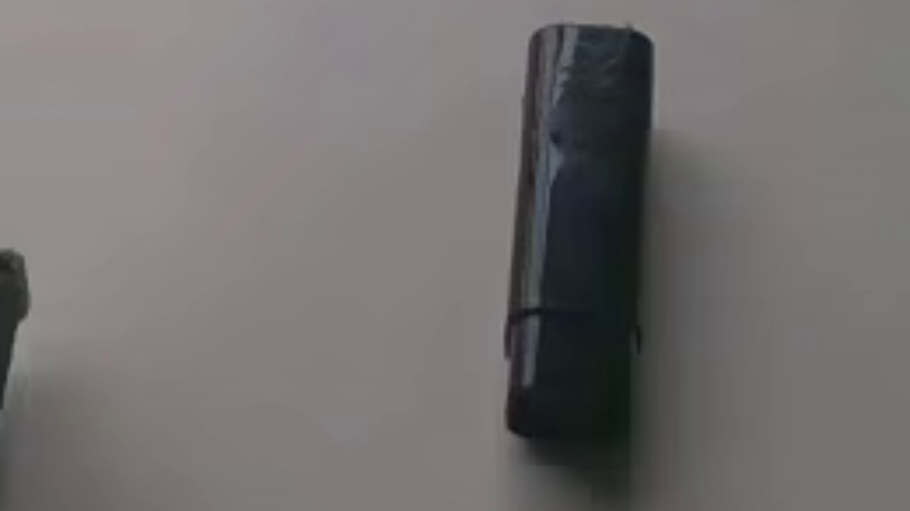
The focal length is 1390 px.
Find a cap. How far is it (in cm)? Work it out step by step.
Position in the image: (579, 229)
Edges: (565, 441), (590, 25)
Span in the image = sqrt((590 - 565)^2 + (441 - 25)^2) = 417 px
Actual span ≈ 3.1 cm
Distance from the camera = focal length * actual span / span in the image = 1390 * 3.1 / 417 = 10.3 cm
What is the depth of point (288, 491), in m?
0.10
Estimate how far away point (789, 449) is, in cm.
10.1
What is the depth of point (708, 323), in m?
0.11
